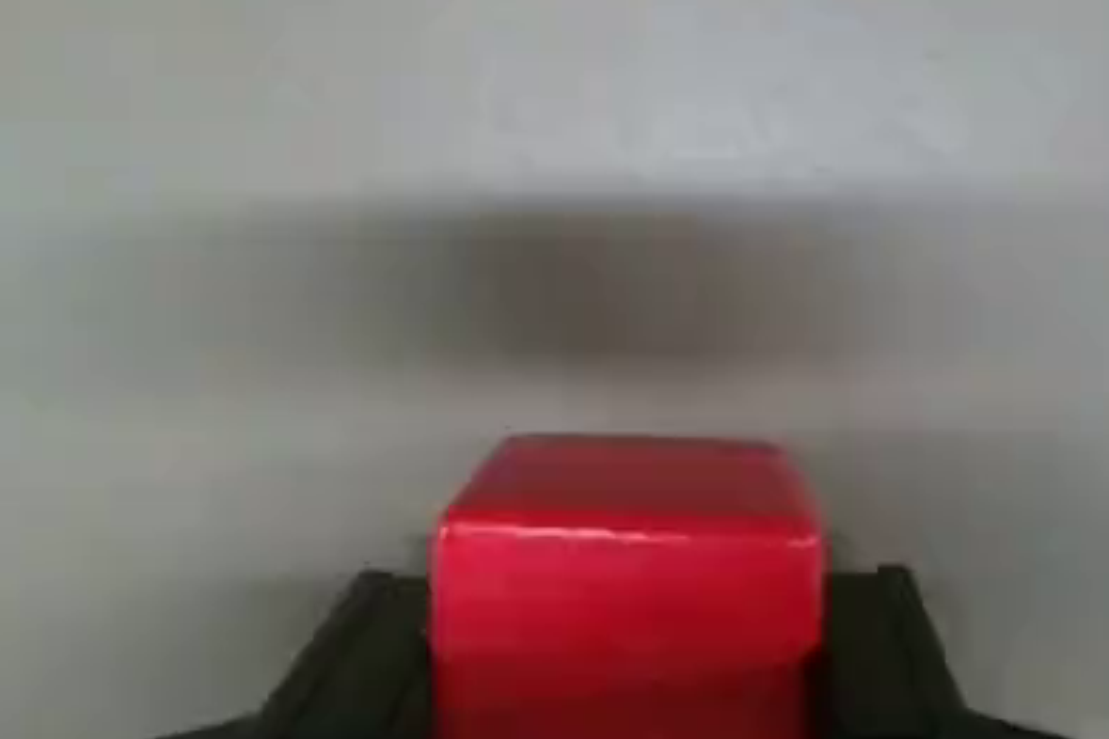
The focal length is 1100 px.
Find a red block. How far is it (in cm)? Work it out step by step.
Location: (622, 703)
Edge pixels: (433, 659), (806, 667)
Apparent size = sqrt((806 - 433)^2 + (667 - 659)^2) = 373 px
Actual size: about 4.2 cm
Distance = focal length * actual size / apparent size = 1100 * 4.2 / 373 = 12.4 cm
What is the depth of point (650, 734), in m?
0.12
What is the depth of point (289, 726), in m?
0.10
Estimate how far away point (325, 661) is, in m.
0.12
